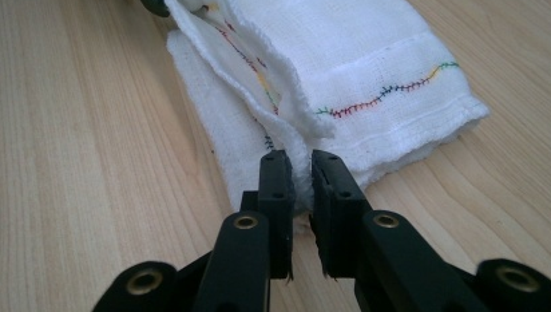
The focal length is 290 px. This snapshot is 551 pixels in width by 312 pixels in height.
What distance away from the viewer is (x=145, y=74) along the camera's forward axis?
16.7 centimetres

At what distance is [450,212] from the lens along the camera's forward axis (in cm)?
13.7

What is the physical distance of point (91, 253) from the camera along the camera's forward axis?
0.119 m

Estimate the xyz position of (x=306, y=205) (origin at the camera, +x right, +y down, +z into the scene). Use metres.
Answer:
(0.010, 0.016, 0.093)

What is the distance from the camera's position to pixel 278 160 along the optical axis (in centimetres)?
9.3

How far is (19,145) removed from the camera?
14.1 centimetres

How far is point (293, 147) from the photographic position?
102 millimetres

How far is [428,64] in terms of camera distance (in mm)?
141

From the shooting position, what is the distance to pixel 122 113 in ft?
0.503

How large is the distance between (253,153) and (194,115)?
2.25 inches

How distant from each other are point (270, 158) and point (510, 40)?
21.0 cm

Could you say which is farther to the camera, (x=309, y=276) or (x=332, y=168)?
(x=309, y=276)

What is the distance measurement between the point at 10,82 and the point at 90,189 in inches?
3.45

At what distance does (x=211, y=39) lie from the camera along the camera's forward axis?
5.72 inches

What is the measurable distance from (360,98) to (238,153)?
0.063 meters

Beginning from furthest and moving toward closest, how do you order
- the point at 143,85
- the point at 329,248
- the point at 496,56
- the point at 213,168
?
the point at 496,56
the point at 143,85
the point at 213,168
the point at 329,248

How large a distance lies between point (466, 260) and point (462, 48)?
0.463 feet

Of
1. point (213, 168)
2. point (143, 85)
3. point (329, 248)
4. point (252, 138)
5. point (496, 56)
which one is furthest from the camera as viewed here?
point (496, 56)

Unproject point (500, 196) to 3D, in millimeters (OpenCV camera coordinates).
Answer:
(111, 20, 142)

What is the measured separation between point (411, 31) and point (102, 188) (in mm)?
169

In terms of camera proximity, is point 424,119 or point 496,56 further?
point 496,56

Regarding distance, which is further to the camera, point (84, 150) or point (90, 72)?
point (90, 72)

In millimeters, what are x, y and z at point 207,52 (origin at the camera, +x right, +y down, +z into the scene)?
(-30, -45, 127)
